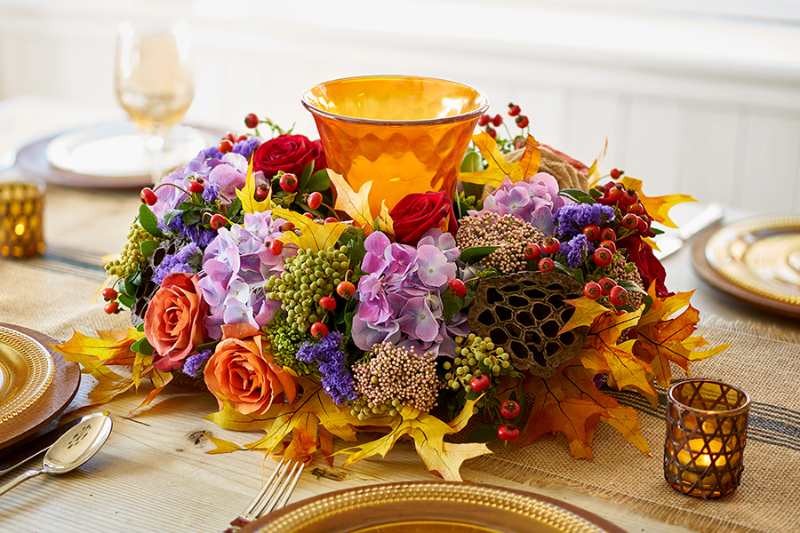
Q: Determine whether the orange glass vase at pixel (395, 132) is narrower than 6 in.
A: Yes
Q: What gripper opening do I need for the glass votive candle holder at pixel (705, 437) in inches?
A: Roughly 2 in
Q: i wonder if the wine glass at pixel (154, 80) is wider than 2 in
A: Yes
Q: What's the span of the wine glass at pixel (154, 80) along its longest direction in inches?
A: Roughly 7 in
